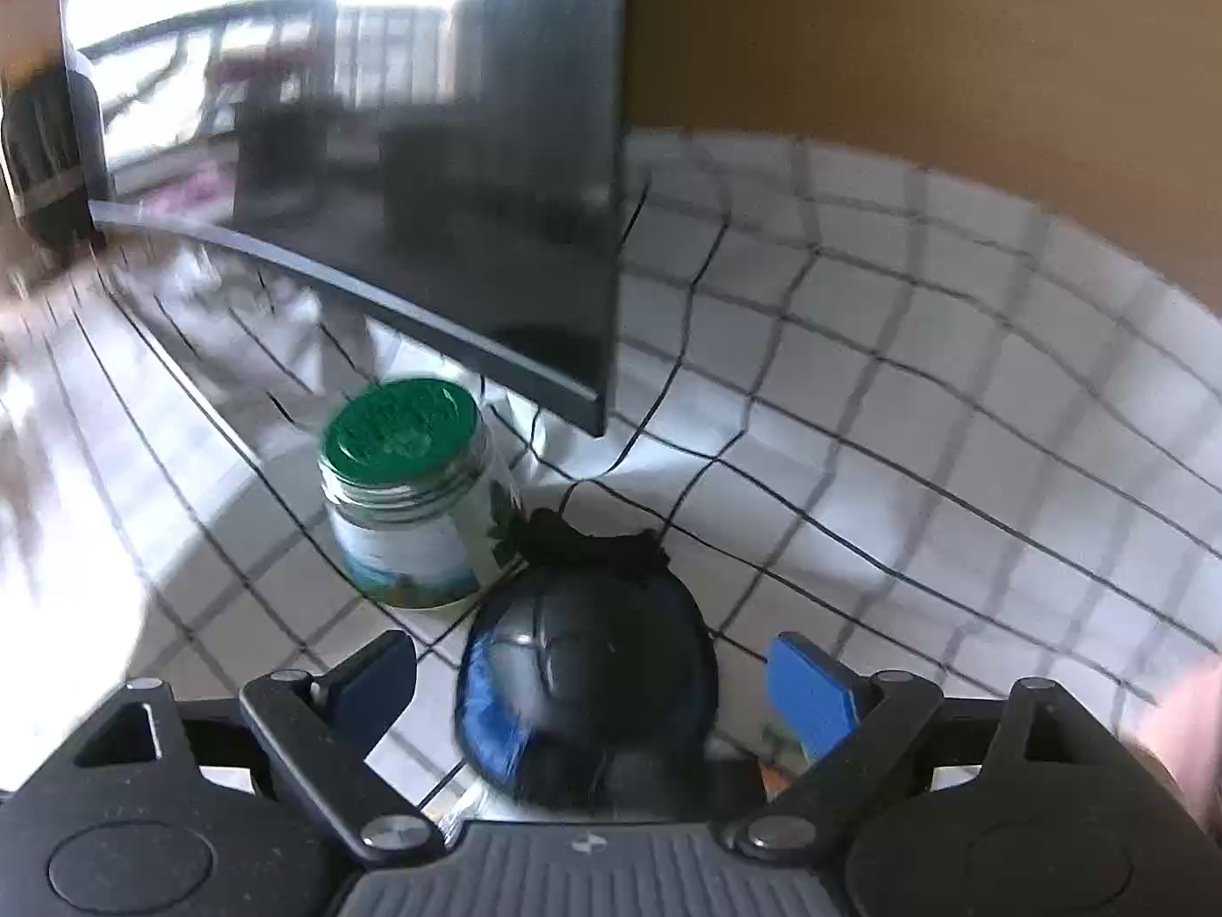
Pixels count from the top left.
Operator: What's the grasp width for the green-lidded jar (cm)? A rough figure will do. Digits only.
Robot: 7
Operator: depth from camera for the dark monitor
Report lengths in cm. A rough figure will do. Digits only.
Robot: 21
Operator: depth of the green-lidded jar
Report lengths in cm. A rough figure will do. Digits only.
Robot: 23
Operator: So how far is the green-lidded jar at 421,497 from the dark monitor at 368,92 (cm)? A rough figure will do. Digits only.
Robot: 16
